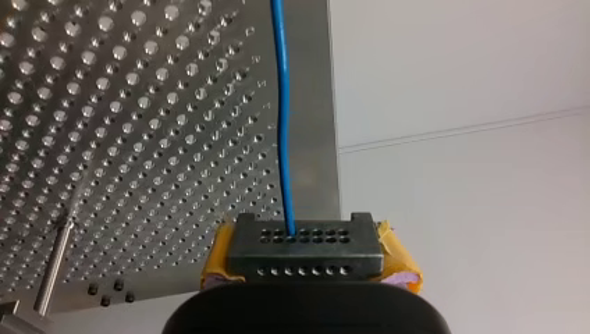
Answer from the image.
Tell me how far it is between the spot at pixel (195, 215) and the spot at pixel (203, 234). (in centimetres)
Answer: It's about 3.2 cm.
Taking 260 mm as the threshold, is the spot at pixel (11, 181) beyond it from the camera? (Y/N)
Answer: Y
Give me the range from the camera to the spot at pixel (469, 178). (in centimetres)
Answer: Estimated at 85.1 cm.
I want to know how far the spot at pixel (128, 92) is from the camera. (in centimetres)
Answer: Looks like 28.7 cm.
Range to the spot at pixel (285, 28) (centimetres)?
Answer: 26.1 cm from the camera.
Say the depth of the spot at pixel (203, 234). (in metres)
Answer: Estimated at 0.414 m.
